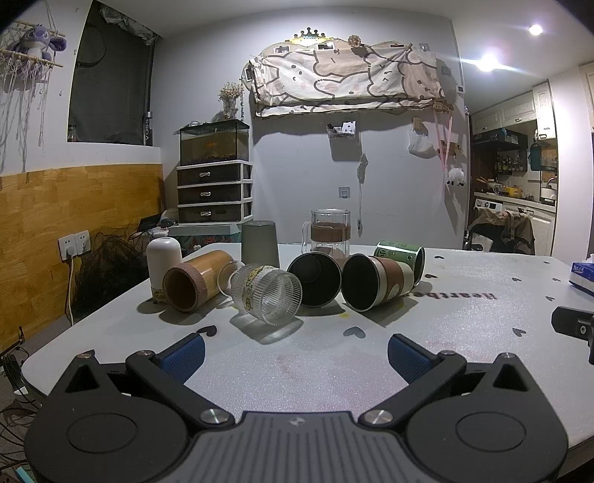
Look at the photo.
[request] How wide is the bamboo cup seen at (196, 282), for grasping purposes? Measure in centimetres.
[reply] Around 6.9 cm.
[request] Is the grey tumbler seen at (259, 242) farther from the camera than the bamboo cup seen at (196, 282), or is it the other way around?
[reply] The grey tumbler.
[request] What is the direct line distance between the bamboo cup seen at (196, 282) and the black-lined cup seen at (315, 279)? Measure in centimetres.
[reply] Around 17.4 cm.
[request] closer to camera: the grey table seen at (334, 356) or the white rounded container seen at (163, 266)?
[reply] The grey table.
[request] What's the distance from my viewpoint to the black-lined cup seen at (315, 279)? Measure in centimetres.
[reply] Around 41.8 cm.
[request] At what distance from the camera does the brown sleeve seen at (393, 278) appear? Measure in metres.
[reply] Around 0.382 m.
